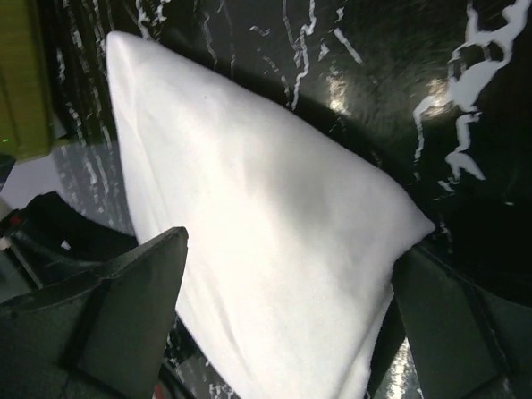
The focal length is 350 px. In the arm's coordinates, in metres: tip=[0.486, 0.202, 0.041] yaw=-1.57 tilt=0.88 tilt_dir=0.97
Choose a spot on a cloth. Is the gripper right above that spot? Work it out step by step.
Cloth: at (300, 228)
Spot straight below the gripper: (298, 227)
Offset right in the picture ≈ 0.002 m
Offset up in the picture ≈ -0.001 m
Picture right, in the arm's axes = (cos(yaw), sin(yaw)) = (cos(-1.57), sin(-1.57)) = (0.001, -1.000)
Picture up, in the arm's axes = (-sin(yaw), cos(yaw)) = (1.000, 0.001)
Move = offset right × picture right + offset up × picture up = 0.002 × (0.001, -1.000) + (-0.001) × (1.000, 0.001) = (-0.001, -0.002) m
New position = tip + move = (0.486, 0.202) + (-0.001, -0.002) = (0.485, 0.200) m
Length of the move = √((-0.001)² + (-0.002)²) = 0.002 m
Lined up (within 0.02 m)? 0.002 < 0.02, so yes
